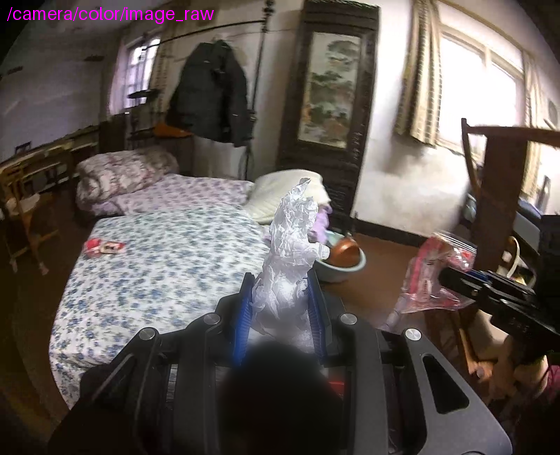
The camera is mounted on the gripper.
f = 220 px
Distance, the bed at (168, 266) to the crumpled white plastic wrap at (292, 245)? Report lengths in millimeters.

389

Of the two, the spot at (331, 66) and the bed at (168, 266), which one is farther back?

spot at (331, 66)

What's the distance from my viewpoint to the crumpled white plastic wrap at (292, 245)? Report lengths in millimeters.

103

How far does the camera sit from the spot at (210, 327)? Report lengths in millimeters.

70

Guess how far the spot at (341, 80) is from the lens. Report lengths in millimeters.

1186

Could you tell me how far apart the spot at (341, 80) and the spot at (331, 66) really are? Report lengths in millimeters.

133

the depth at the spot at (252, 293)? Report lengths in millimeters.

96

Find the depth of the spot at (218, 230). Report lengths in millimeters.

558

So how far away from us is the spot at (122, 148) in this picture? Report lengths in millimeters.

2269

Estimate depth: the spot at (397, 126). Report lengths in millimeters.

1304

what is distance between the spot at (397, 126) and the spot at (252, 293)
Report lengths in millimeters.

1664

